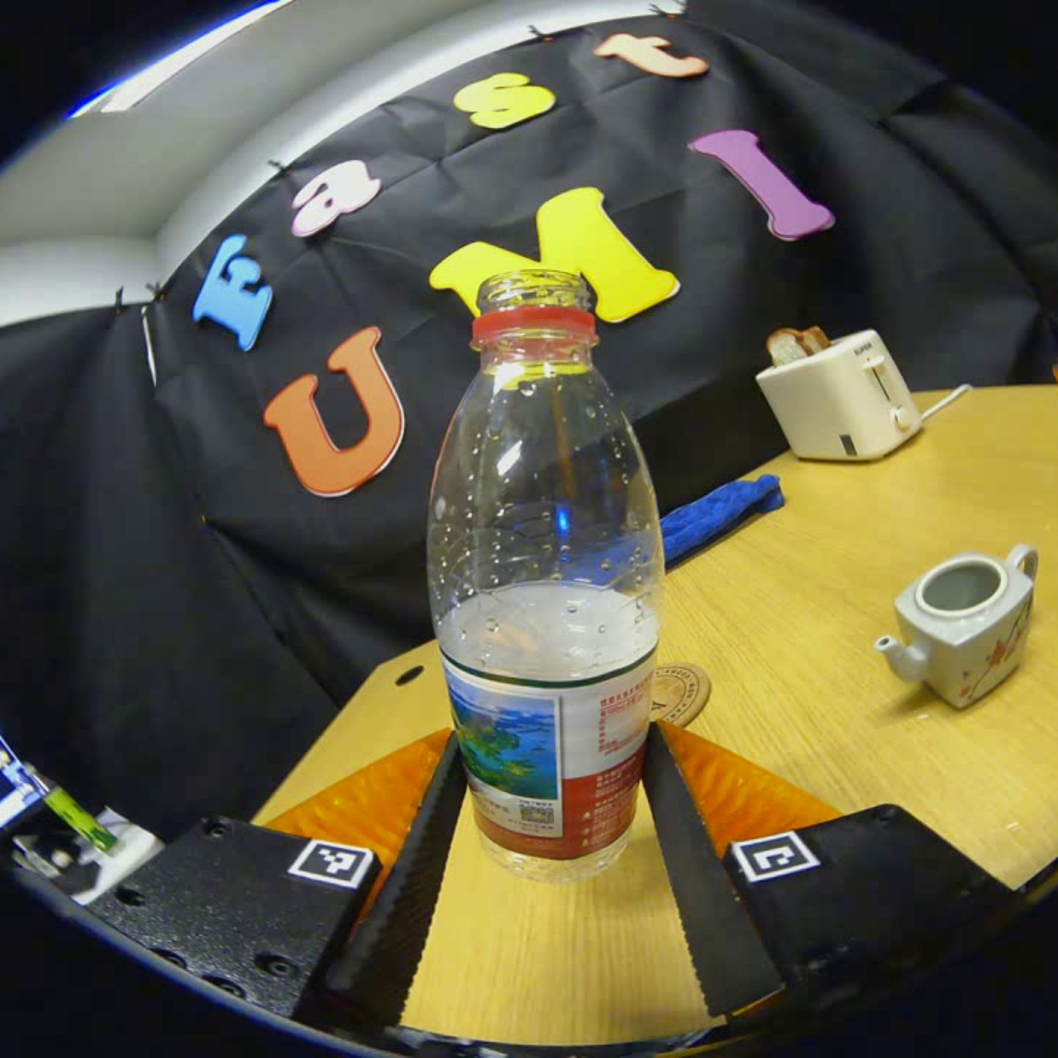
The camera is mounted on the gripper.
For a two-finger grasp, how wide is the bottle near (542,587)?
5.8 centimeters
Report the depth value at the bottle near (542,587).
10.5 centimeters
